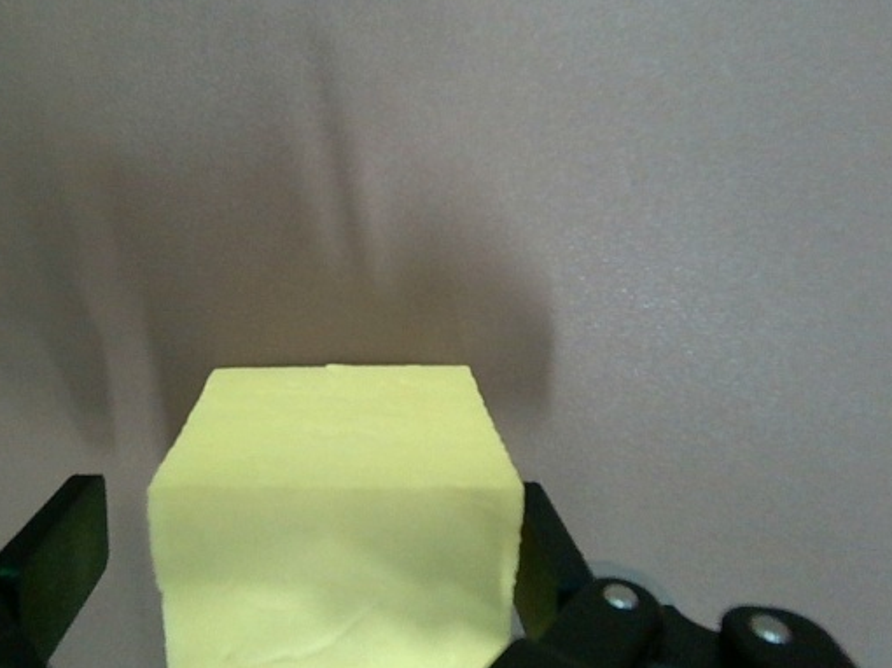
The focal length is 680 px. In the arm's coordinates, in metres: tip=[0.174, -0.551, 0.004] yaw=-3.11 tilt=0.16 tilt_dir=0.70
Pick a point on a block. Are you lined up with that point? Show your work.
Block: at (338, 504)
Spot straight below the gripper: (307, 515)
Error right in the image ≈ 0.015 m
Error up in the image ≈ 0.030 m
Image right, in the arm's axes = (cos(yaw), sin(yaw)) = (cos(-3.11), sin(-3.11)) = (-1.000, -0.032)
Image up, in the arm's axes = (-sin(yaw), cos(yaw)) = (0.032, -1.000)
Move = error right · image right + error up · image up = 0.015 · (-1.000, -0.032) + 0.030 · (0.032, -1.000) = (-0.014, -0.030) m
New position = tip + move = (0.174, -0.551) + (-0.014, -0.030) = (0.160, -0.581) m
Distance to move = √((-0.014)² + (-0.030)²) = 0.033 m
Lined up (within 0.02 m)? 0.033 ≥ 0.02, so no
